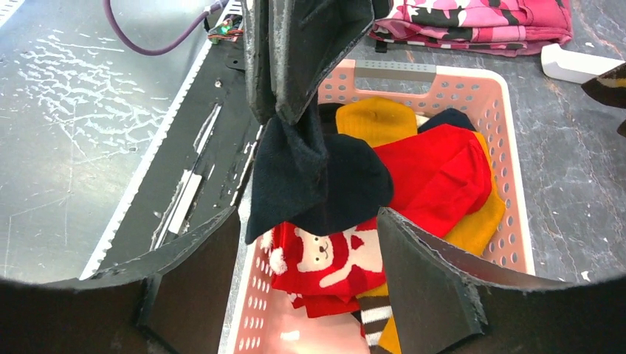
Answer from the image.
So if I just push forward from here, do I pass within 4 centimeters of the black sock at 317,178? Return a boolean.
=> true
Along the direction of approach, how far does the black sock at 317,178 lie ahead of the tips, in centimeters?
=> I'd say 0.8 centimeters.
